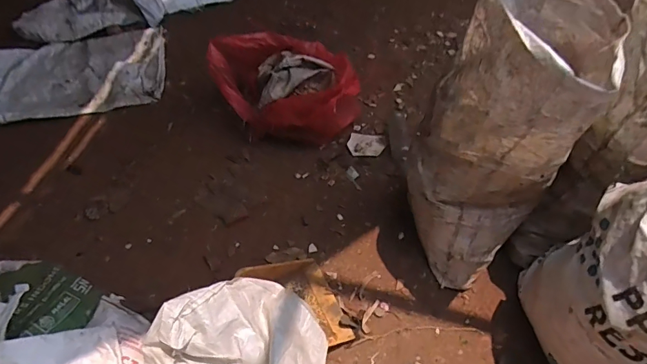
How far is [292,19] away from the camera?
205.3 cm

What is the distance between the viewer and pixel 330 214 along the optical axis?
4.636 ft

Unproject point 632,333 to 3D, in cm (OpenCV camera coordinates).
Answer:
(54.7, 26.8, 75.3)

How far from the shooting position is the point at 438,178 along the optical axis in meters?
1.084

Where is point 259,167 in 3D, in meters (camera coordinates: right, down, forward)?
(-0.232, -0.052, 1.535)

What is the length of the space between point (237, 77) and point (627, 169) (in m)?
1.201

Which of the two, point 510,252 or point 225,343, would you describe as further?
point 510,252

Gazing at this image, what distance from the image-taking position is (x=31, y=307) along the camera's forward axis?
3.561ft

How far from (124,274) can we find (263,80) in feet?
2.458

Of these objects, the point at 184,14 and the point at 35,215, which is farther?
the point at 184,14

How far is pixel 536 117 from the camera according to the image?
0.774 meters

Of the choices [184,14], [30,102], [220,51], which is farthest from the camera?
[184,14]

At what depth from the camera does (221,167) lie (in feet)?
5.052

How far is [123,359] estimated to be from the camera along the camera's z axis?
3.181ft

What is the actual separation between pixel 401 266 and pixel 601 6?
0.826m

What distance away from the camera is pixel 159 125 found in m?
1.641

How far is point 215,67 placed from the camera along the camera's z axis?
144.3 cm

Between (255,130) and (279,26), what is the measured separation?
0.731m

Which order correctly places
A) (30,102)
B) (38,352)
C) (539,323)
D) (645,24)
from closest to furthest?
(645,24) < (38,352) < (539,323) < (30,102)

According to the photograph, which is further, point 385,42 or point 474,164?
point 385,42

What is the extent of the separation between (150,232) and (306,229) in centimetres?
51.3

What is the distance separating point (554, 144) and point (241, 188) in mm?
1010

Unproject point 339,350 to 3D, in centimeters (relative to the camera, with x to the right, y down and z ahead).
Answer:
(4.5, 45.7, 115.1)
